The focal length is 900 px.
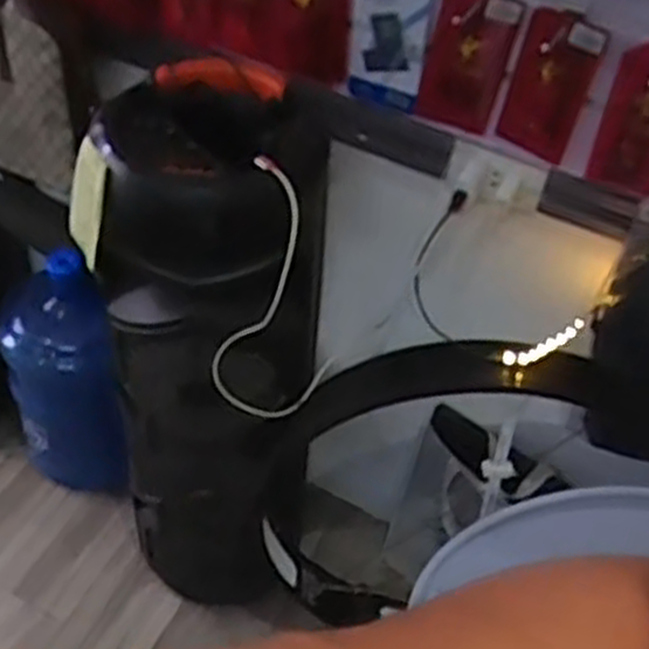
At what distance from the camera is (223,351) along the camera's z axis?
103.4 centimetres

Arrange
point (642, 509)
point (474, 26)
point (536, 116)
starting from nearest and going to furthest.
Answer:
1. point (474, 26)
2. point (536, 116)
3. point (642, 509)

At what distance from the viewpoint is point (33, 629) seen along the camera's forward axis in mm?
1466

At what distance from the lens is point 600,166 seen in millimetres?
966

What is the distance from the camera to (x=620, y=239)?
1.030 m

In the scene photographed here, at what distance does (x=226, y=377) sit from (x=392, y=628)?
753mm

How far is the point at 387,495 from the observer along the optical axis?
1571mm

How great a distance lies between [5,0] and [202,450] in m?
0.598

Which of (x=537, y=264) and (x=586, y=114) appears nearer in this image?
(x=586, y=114)

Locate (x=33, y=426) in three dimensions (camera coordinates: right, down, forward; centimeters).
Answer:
(-48.5, 16.9, 149.9)

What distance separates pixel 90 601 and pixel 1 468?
0.297m

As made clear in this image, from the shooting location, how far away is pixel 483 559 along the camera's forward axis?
1180 millimetres

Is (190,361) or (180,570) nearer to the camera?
(190,361)

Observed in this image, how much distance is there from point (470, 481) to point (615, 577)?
1.017 metres

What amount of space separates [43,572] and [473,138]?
42.20 inches

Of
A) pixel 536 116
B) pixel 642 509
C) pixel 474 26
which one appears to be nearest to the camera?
pixel 474 26

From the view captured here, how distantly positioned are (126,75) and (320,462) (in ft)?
2.470

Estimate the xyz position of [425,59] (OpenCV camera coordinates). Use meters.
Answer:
(0.104, -0.276, 0.929)

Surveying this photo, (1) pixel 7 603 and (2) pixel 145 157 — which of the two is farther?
(1) pixel 7 603

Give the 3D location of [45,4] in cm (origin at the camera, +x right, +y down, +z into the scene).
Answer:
(-32.0, -36.6, 102.0)

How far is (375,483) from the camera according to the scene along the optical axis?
155.5 centimetres

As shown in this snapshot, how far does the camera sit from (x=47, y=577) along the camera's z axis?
1.565 meters

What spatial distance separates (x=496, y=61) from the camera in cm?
91.8
